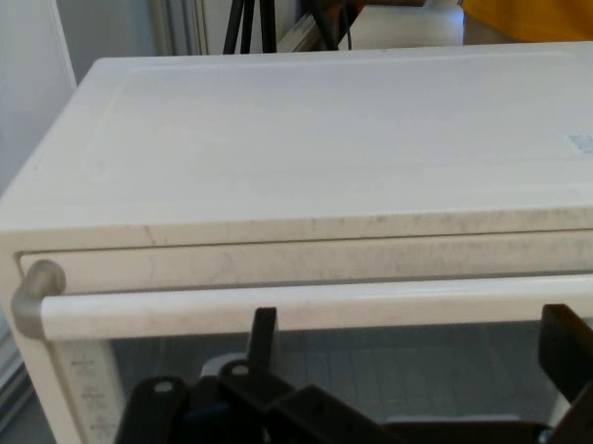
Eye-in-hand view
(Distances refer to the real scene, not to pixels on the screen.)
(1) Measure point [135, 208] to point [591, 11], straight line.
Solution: 65.0 centimeters
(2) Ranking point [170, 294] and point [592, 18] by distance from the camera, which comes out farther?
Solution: Farther: point [592, 18]
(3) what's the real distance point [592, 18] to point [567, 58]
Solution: That's roughly 22.3 centimeters.
